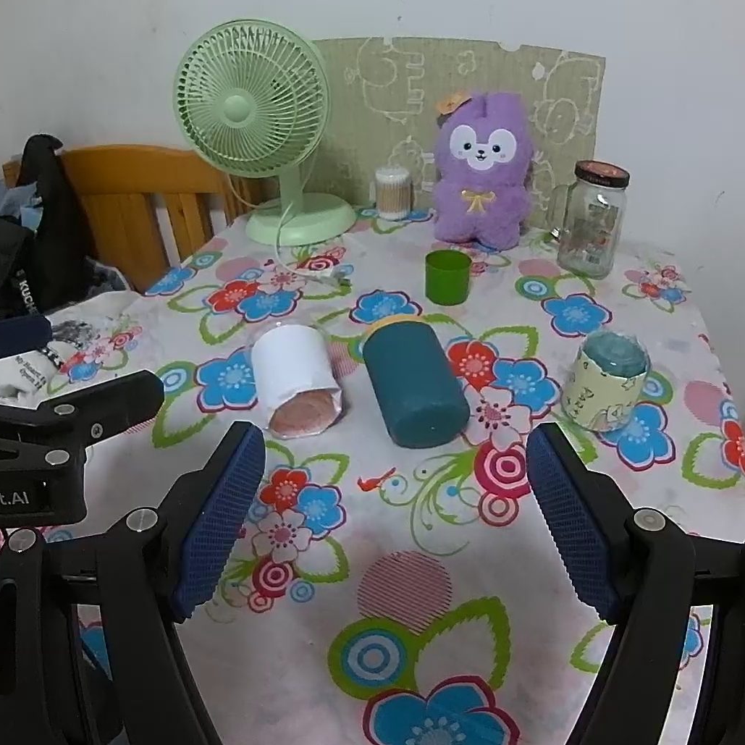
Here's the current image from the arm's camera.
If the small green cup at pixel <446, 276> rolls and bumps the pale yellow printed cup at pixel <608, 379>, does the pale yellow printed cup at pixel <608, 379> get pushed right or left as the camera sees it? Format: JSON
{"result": "right"}
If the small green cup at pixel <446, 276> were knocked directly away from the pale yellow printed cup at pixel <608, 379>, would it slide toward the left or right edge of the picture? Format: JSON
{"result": "left"}
